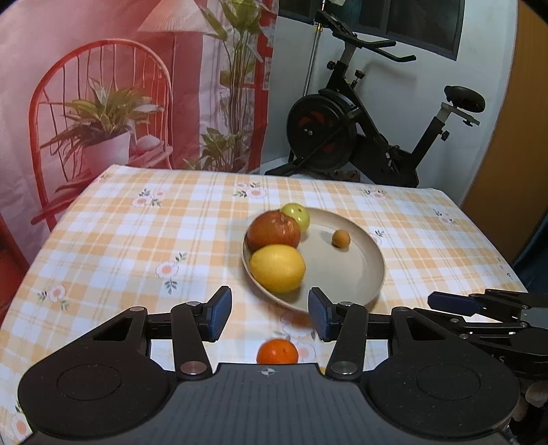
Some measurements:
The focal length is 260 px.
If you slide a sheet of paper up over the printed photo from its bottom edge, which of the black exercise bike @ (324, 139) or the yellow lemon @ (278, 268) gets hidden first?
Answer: the yellow lemon
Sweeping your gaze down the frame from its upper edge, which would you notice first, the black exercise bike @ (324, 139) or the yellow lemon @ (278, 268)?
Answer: the black exercise bike
